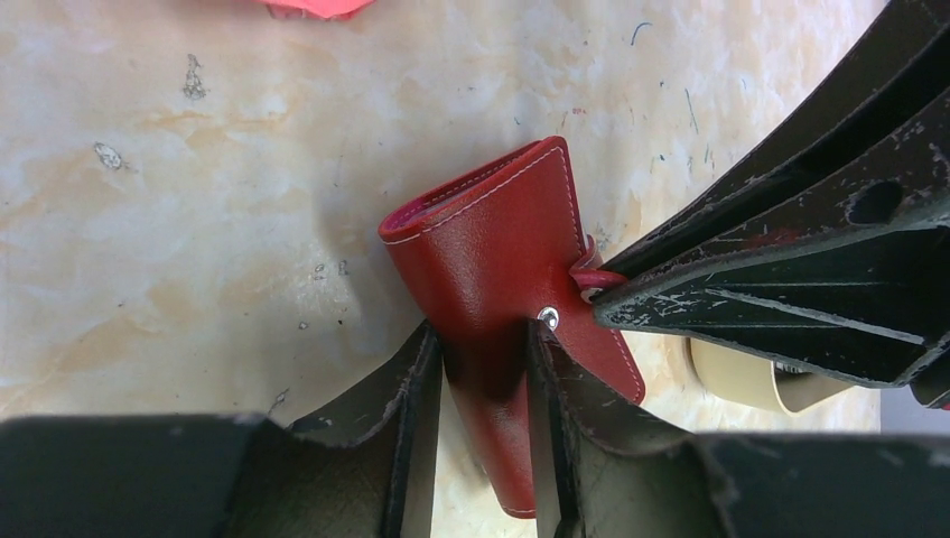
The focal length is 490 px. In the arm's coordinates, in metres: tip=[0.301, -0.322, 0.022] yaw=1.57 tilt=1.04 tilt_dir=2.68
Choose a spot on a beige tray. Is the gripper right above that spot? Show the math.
Beige tray: pixel (741, 376)
Where the gripper would land: (482, 331)
Error right in the picture ~ 0.145 m
Error up in the picture ~ -0.030 m
Picture right, in the arm's axes = (cos(yaw), sin(yaw)) = (cos(1.57), sin(1.57)) = (0.001, 1.000)
Picture up, in the arm's axes = (-sin(yaw), cos(yaw)) = (-1.000, 0.001)
Move = error right * picture right + error up * picture up = 0.145 * (0.001, 1.000) + (-0.030) * (-1.000, 0.001) = (0.030, 0.145) m
New position = tip + move = (0.301, -0.322) + (0.030, 0.145) = (0.331, -0.177) m
Distance to move = sqrt(0.030**2 + 0.145**2) = 0.148 m
Lined up (within 0.02 m)? 0.148 >= 0.02, so no
